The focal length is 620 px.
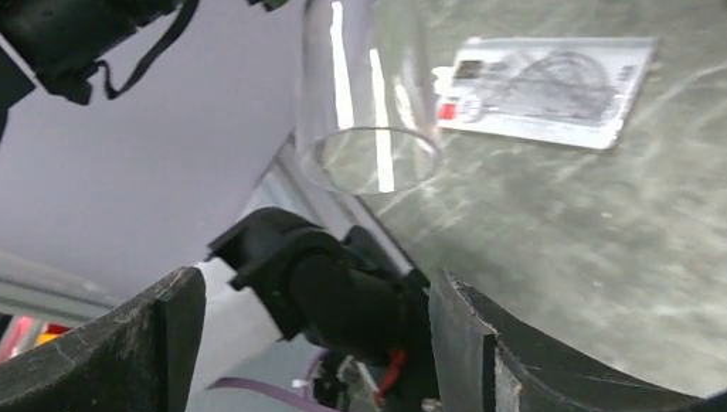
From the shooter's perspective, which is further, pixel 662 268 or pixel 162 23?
pixel 162 23

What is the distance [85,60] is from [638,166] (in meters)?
0.323

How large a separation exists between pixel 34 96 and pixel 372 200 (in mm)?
333

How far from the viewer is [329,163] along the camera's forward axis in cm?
24.0

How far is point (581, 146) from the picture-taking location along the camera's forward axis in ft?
1.366

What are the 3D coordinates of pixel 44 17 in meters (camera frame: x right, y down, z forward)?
(-0.148, -0.088, 0.279)

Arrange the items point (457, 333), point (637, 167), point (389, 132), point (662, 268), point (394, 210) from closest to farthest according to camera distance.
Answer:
point (457, 333) < point (389, 132) < point (662, 268) < point (637, 167) < point (394, 210)

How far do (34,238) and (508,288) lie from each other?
0.498m

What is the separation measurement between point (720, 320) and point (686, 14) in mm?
197

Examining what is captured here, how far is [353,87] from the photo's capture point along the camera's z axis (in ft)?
0.744

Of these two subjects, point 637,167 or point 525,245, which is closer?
point 637,167

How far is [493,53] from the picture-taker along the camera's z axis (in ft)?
1.669

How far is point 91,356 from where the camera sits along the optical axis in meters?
0.087

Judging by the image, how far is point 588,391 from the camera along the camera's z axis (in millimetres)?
74

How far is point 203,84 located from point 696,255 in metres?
0.478

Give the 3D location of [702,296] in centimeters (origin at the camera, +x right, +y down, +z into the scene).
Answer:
(17.9, 4.8, 33.1)

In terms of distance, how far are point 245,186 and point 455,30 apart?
0.303 meters

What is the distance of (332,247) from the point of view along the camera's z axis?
0.403 m

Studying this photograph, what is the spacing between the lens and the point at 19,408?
6.5 cm

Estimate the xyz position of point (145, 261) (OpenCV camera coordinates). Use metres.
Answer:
(-0.256, 0.065, 0.709)

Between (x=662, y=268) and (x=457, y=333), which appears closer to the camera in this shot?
(x=457, y=333)

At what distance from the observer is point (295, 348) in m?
0.567

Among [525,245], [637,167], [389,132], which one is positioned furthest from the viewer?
[525,245]
